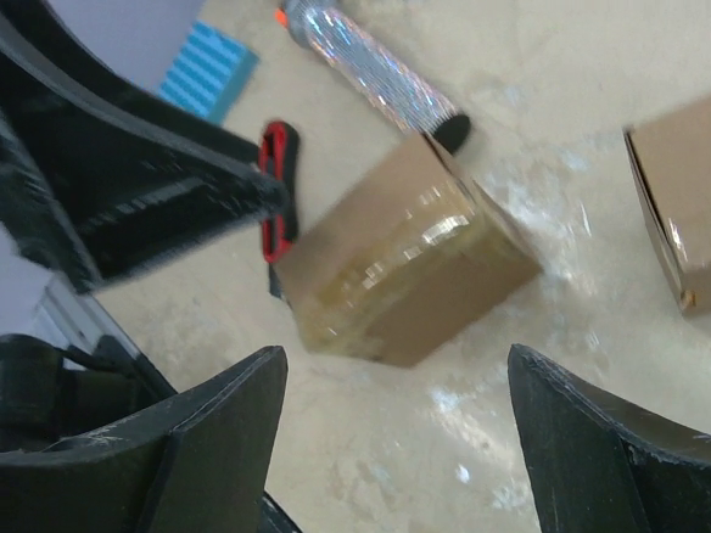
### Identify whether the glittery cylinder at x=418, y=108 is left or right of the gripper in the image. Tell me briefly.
Measured against the claw, the glittery cylinder lies right.

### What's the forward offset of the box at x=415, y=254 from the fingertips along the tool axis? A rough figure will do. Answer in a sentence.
The box at x=415, y=254 lies ahead of the gripper tips, along the gripper axis, by 3 in.

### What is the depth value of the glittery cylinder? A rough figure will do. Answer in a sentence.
The estimated depth of the glittery cylinder from the camera is 13 in.

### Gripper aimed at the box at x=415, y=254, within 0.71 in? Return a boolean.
false

